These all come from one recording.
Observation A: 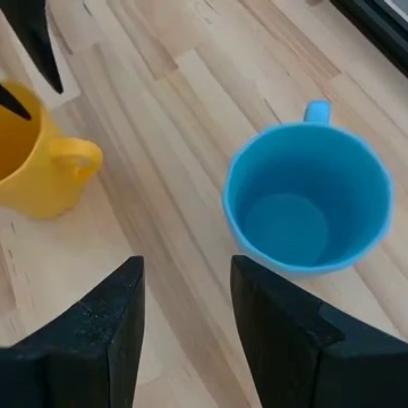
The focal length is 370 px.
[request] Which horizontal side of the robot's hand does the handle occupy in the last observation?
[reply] left
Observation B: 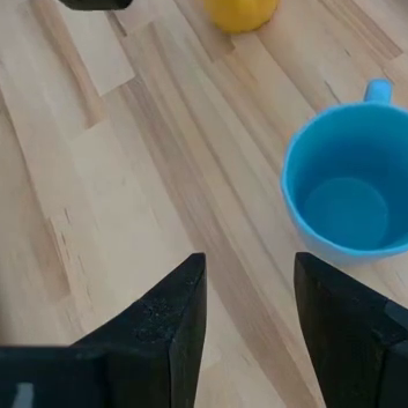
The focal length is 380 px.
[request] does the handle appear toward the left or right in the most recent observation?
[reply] right
